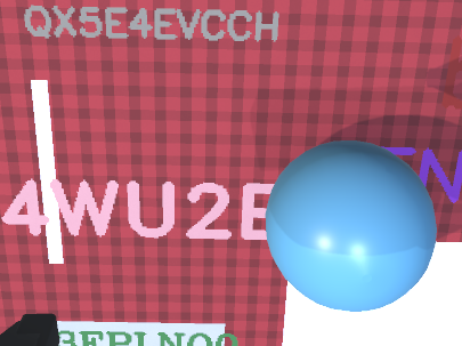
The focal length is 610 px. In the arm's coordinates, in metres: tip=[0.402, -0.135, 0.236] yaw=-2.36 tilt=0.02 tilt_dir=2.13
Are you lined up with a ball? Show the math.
Ball: pixel (350, 225)
Where the gripper would land: (249, 72)
Offset right in the image ≈ 0.033 m
Offset up in the image ≈ -0.035 m
Image right, in the arm's axes = (cos(yaw), sin(yaw)) = (cos(-2.36), sin(-2.36)) = (-0.710, -0.704)
Image up, in the arm's axes = (-sin(yaw), cos(yaw)) = (0.704, -0.710)
Move = offset right · image right + offset up · image up = 0.033 · (-0.710, -0.704) + (-0.035) · (0.704, -0.710) = (-0.048, 0.002) m
Target = tip + move = (0.402, -0.135) + (-0.048, 0.002) = (0.354, -0.133) m
Length of the move = √((-0.048)² + 0.002²) = 0.048 m
Lined up (within 0.02 m)? 0.048 ≥ 0.02, so no
